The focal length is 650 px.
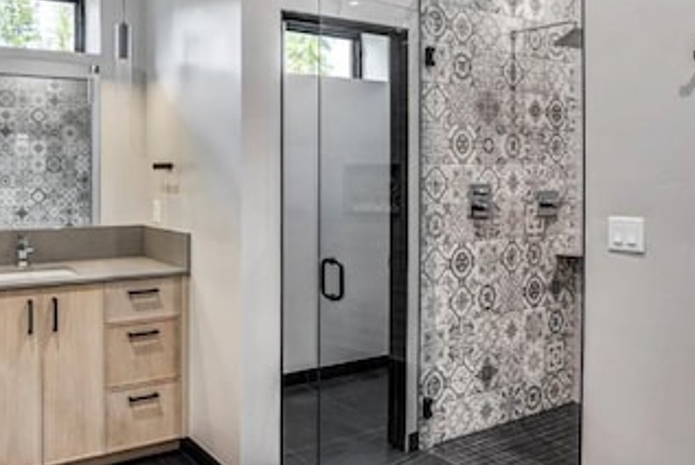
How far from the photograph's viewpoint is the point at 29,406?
2785mm

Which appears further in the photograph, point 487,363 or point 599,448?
point 487,363

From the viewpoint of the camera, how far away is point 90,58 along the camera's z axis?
3.38 metres

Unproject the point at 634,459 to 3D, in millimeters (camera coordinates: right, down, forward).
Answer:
(1031, 835, 2673)

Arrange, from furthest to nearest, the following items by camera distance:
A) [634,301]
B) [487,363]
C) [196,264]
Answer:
[487,363] > [196,264] > [634,301]

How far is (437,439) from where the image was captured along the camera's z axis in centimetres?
361

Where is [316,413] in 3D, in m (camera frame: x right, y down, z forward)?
(-0.17, 0.87, 3.20)

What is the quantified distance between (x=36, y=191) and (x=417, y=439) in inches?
95.2

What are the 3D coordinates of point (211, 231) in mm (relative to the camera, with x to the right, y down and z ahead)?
(-664, -7, 3033)

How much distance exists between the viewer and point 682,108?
8.20 ft

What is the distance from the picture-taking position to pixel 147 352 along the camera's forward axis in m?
3.15

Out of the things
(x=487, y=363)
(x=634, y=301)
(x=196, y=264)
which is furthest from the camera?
(x=487, y=363)

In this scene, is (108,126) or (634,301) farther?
(108,126)

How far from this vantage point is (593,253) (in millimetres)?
2785

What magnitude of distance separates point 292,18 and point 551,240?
2076 mm

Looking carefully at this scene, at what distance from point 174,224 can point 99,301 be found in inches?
24.1

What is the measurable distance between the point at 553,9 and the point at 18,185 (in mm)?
3193

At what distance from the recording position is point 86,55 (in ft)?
11.0

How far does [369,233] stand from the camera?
10.7 ft

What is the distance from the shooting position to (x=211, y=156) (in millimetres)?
3010

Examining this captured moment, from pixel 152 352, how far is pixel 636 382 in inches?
82.5

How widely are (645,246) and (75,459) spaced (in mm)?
2596
